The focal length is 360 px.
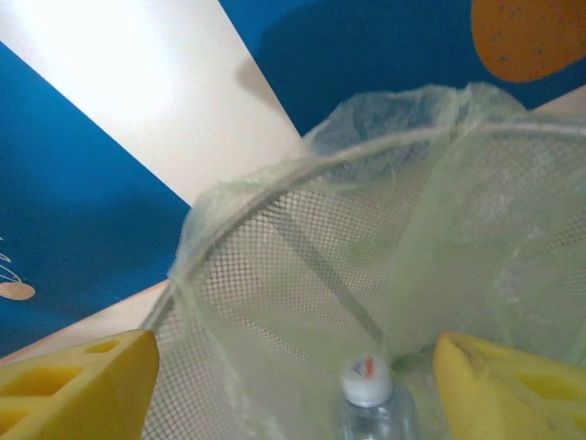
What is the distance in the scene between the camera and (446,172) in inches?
6.63

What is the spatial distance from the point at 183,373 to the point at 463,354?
0.469ft

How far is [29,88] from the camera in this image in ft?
0.767

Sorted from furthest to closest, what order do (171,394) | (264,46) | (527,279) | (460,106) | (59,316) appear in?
(59,316)
(264,46)
(527,279)
(171,394)
(460,106)

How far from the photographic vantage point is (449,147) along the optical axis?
6.26 inches

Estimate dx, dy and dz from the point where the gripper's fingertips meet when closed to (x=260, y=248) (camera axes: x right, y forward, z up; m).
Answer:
(-0.018, 0.102, 0.018)

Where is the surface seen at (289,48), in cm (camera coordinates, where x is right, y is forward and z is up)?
(-0.1, 24.5, 11.7)

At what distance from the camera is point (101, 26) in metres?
0.215

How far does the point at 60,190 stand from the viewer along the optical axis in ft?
0.977

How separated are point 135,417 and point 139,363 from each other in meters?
0.012

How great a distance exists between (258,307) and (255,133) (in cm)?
14.6

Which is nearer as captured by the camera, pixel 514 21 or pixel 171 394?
pixel 171 394

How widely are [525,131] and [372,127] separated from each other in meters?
0.062

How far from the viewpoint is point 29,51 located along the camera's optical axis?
21.8 cm

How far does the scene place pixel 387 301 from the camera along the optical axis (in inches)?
9.97

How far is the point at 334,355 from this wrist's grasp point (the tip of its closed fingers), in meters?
0.184

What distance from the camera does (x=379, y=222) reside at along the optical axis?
0.204m

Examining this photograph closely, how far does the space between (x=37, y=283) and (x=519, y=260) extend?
0.441m

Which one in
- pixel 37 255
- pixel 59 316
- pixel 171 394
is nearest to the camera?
pixel 171 394

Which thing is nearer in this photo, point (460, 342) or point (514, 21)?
point (460, 342)

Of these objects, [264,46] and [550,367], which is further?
[264,46]

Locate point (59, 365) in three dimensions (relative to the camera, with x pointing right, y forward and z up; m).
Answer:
(-0.047, 0.072, -0.029)

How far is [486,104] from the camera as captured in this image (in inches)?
5.84

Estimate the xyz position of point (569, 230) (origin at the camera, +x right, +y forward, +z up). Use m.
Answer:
(0.134, 0.171, -0.005)

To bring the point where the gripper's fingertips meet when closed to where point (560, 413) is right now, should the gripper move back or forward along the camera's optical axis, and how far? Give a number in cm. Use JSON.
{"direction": "back", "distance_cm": 3.7}

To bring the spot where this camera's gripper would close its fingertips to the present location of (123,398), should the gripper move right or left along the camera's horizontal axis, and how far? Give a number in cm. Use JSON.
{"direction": "left", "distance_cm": 3.8}

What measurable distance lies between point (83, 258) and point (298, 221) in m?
0.278
